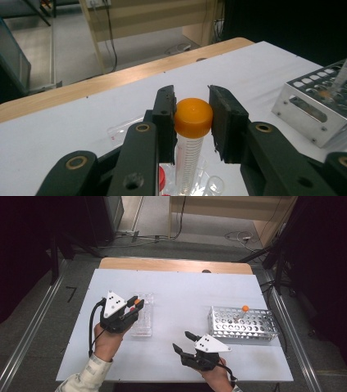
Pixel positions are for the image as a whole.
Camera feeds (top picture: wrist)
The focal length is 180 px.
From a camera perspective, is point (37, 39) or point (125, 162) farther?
point (37, 39)

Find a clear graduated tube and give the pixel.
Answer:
(193, 119)

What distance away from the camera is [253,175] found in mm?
71

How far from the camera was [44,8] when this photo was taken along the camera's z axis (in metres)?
2.959

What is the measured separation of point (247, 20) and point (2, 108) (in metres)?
1.390

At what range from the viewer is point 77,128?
0.334 m

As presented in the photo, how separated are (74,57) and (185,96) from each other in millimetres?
1953

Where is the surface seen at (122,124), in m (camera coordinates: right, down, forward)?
(-0.096, 0.051, 0.341)

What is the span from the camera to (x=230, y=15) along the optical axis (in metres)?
1.415

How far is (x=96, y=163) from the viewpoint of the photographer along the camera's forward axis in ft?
0.201

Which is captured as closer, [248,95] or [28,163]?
[28,163]

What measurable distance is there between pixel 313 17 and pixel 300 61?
0.550 m

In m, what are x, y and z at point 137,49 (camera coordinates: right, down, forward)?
(-0.417, -0.561, 2.039)

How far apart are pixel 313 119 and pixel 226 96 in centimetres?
28.9

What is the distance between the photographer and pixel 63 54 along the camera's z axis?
201.4 cm

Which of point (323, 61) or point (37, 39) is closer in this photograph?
point (323, 61)

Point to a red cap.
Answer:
[162, 180]

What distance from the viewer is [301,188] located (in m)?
0.046

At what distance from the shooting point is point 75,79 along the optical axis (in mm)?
1620
